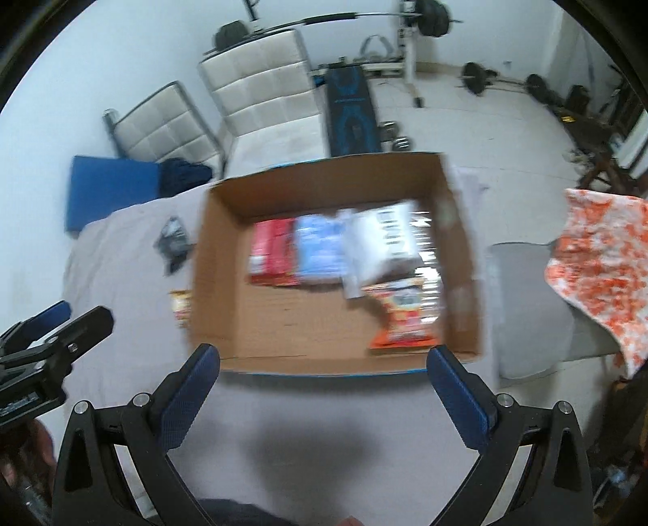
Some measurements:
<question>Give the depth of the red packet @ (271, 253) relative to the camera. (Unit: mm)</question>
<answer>358 millimeters</answer>
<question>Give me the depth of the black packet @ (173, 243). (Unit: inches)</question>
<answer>17.1 inches</answer>
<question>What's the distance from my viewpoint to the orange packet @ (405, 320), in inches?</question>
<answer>11.0 inches</answer>
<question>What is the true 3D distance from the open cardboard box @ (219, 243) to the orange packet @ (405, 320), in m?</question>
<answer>0.281 meters</answer>
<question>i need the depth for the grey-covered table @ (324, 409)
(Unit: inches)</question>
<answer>12.2 inches</answer>
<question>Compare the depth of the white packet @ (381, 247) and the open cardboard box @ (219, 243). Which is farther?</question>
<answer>the open cardboard box</answer>
